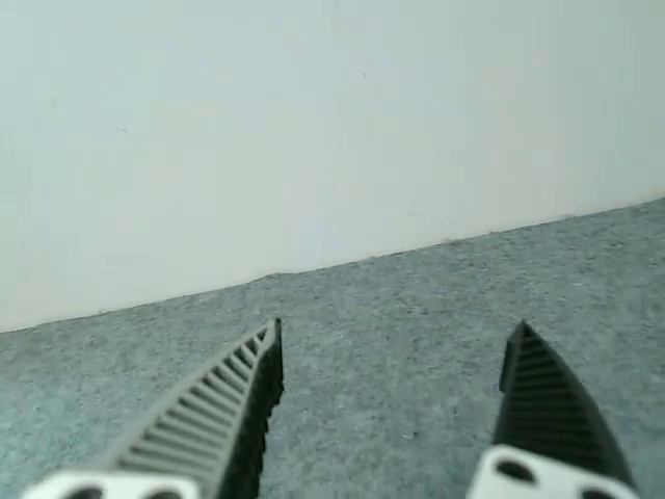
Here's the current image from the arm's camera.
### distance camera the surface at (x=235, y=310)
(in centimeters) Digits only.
46.2

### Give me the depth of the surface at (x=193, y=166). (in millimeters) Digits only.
445

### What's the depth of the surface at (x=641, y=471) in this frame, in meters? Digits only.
0.243

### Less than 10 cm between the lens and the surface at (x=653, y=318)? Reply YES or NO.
NO.

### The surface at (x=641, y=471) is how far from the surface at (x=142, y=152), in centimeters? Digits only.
44.0

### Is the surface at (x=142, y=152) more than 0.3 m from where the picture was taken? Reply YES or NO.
YES.

